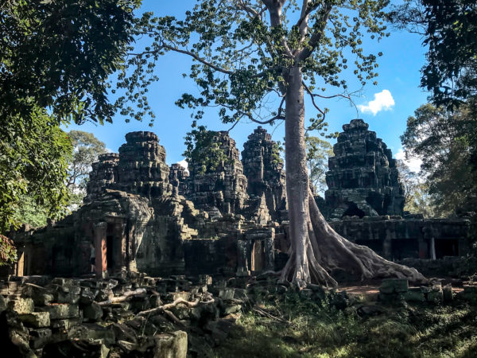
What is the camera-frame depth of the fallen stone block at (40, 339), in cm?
573.0
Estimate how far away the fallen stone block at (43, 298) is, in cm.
692.2
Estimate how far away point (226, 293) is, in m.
10.172
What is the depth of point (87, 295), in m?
7.988
